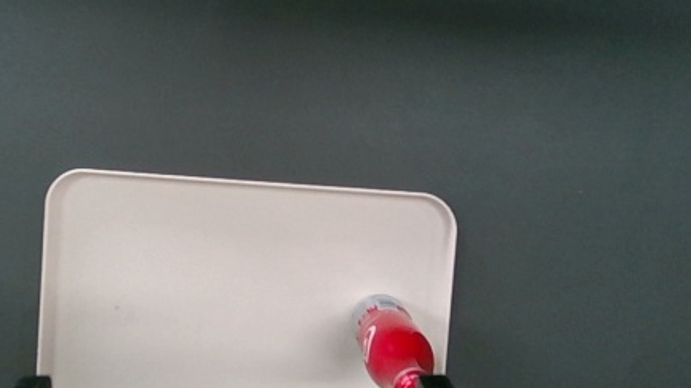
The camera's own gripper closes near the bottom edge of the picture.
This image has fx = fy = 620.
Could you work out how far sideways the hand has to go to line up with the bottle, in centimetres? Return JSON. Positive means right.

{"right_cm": 10.0}

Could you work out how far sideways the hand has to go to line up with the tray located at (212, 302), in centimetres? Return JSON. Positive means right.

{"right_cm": -4.4}

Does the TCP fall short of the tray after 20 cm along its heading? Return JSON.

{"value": true}

